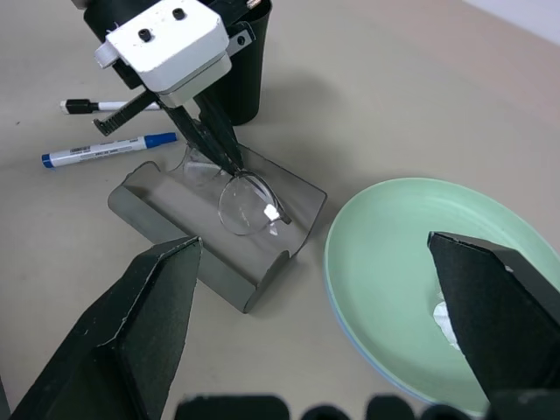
Report the depth value at point x=248, y=374. A rough figure will do.
9 inches

What's the range from the camera to the black-capped marker at pixel x=99, y=106? A rough figure will do.
14 inches

Point x=247, y=335 and point x=481, y=69: how much farther off is the second one? A rough figure will do.
8 inches

Is the distance from the camera to point x=543, y=192 smaller than the distance from the camera to point x=26, y=381? Yes or no?
no

Please compute the straight-line distance between point x=498, y=158 and point x=26, y=381. A rough figure will do.
18 inches

Give the depth of point x=498, y=158 relative to the camera. A rough figure will do.
14 inches

